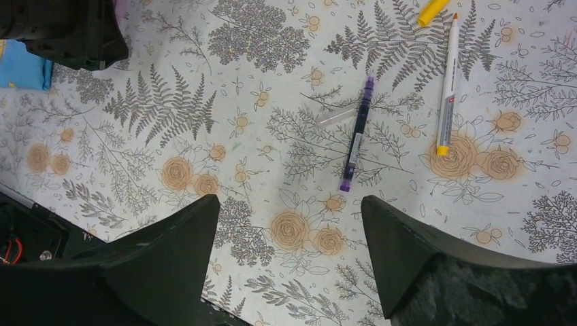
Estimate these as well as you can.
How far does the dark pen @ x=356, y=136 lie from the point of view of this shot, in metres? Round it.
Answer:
It's about 0.28 m away.
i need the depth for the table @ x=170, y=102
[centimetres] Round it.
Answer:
Estimated at 35 cm.
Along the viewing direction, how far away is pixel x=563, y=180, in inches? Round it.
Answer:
About 10 in.
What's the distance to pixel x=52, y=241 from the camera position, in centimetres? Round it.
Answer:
That's 37 cm.
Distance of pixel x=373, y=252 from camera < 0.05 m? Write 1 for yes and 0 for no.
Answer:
0
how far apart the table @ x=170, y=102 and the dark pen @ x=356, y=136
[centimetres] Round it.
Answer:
I'd say 22 cm.
